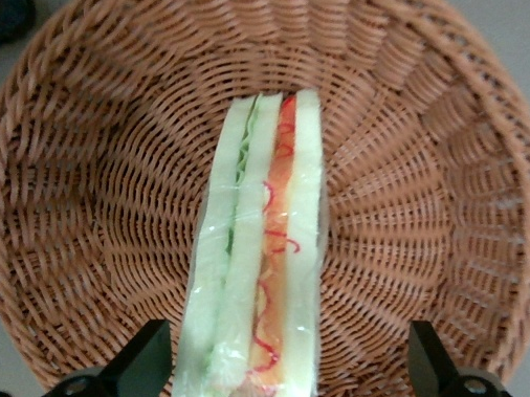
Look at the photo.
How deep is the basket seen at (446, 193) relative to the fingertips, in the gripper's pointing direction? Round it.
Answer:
8 centimetres.
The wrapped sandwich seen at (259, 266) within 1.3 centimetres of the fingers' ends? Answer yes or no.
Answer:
No.
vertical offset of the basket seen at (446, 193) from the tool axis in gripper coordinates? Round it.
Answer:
Up 4 centimetres.
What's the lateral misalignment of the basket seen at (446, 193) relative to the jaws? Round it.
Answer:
Right 9 centimetres.
